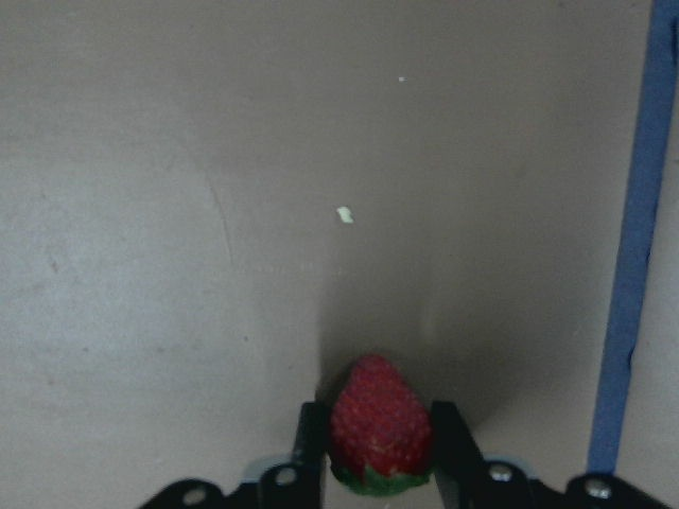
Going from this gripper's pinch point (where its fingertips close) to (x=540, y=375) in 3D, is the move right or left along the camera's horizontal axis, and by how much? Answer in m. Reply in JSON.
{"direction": "right", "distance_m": 0.051}

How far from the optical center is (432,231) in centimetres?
14.6

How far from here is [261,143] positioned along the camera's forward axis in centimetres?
14.0

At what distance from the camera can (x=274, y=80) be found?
0.137m

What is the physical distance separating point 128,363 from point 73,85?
0.271 ft

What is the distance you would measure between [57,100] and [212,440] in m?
0.112

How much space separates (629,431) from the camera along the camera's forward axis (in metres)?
0.161

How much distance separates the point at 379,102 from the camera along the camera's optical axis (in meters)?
0.138

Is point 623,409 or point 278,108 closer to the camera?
point 278,108

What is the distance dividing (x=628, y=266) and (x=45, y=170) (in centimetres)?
17.4

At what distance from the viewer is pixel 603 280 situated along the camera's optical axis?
5.91 inches

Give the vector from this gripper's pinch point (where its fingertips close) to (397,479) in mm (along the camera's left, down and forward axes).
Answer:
(-2, -1, -37)

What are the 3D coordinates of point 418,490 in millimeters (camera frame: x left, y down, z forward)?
(-25, 78, 164)

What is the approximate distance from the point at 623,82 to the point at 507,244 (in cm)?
5.5

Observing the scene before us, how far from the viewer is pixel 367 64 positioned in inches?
5.37

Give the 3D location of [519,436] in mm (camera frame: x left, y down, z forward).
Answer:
(-58, 59, 160)

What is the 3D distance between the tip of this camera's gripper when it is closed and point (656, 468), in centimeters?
9.5

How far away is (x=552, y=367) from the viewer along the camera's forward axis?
0.156 metres

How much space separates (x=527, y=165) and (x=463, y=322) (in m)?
0.050

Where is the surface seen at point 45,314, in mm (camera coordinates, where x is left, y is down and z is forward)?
(90, 18, 149)

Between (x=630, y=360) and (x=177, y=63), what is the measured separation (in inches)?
6.40

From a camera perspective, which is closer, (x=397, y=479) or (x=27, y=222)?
(x=397, y=479)

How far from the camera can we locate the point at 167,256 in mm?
146

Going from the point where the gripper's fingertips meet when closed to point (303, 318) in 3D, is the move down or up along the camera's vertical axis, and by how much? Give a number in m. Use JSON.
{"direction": "up", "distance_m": 0.038}

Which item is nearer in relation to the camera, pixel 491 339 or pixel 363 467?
pixel 363 467
